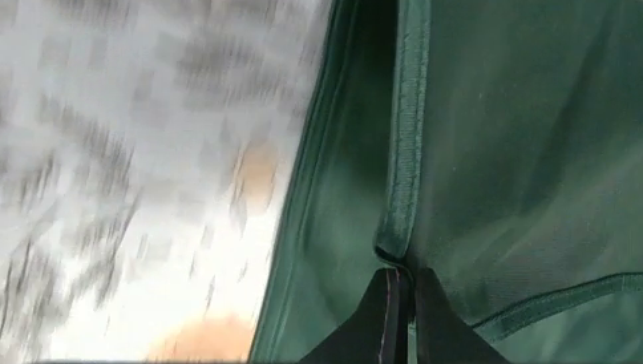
* **distance from camera to the spot at pixel (109, 300):** 18 centimeters
* **depth of the spot at pixel (637, 133):** 20 centimeters
* **distant one of the spot at pixel (161, 186), the spot at pixel (625, 80):** The spot at pixel (625, 80)
* **the spot at pixel (397, 17) camera range:** 16 centimeters
* **estimated depth of the spot at pixel (498, 198):** 19 centimeters
* **the spot at pixel (233, 106) camera distance:** 16 centimeters
